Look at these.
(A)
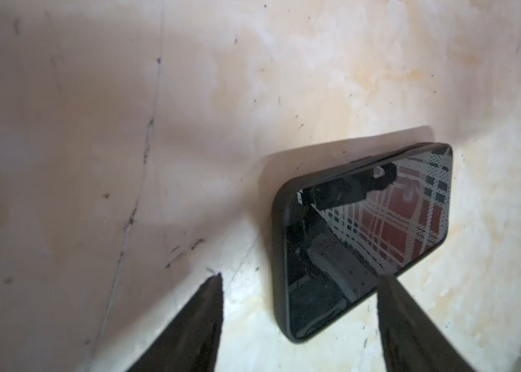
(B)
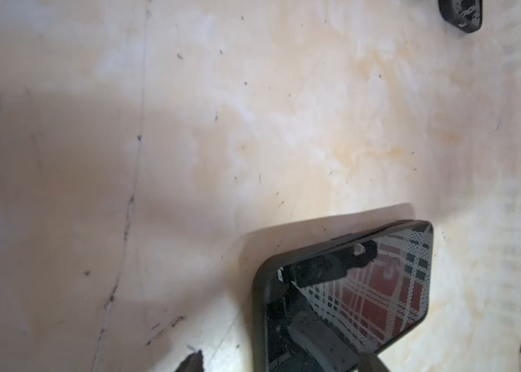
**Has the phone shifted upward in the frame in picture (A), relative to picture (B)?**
Yes.

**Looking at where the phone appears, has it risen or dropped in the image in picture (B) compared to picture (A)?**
Dropped.

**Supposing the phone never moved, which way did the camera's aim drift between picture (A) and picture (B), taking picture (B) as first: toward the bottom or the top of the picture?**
The bottom.

